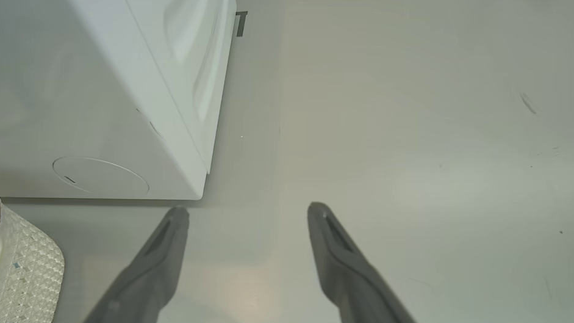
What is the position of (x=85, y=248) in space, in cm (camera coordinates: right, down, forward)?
(-27.3, 11.9, 37.0)

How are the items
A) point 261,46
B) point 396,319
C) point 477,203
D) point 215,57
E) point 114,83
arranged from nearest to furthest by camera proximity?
point 396,319
point 114,83
point 477,203
point 215,57
point 261,46

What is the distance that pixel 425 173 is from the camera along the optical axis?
0.415 metres

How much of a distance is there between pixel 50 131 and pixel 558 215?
1.831 feet

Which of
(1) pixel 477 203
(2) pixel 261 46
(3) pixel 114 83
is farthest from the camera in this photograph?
(2) pixel 261 46

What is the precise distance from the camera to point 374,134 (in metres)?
0.449

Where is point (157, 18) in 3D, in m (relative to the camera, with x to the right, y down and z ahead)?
(-0.109, -0.121, 0.245)

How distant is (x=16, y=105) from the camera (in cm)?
21.9

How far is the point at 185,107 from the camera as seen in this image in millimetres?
307

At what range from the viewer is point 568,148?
429mm

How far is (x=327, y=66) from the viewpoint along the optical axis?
1.722 feet

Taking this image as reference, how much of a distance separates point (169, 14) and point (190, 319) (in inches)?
12.71

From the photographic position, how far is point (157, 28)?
0.245 meters

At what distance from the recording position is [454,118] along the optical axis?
46.0 centimetres

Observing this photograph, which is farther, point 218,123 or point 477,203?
point 218,123

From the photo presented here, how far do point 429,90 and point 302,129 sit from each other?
0.204m

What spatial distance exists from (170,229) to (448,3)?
2.218 ft

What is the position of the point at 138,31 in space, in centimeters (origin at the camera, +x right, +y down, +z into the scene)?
(-11.1, -9.8, 21.6)

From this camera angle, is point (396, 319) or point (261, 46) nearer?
point (396, 319)

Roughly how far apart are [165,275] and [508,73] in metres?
0.586

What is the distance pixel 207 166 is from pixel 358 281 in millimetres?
330

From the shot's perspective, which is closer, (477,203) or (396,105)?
(477,203)

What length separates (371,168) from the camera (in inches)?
16.54
